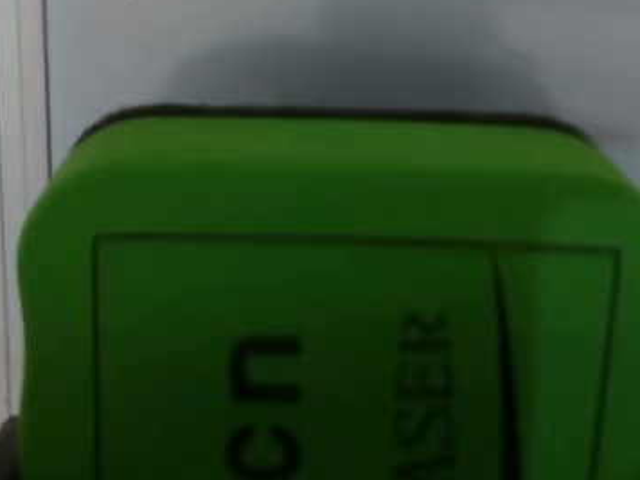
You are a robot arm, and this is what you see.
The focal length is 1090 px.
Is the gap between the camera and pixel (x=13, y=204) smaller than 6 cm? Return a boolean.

false

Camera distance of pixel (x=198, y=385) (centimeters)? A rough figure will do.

It's roughly 9 cm from the lens.

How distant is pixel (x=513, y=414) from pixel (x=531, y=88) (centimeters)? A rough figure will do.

Close to 5 cm.

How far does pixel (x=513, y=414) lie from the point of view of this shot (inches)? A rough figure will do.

Maybe 4 in.

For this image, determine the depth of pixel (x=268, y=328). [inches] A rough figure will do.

4 in, roughly.

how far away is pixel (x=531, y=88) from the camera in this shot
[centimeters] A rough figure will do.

14 cm.

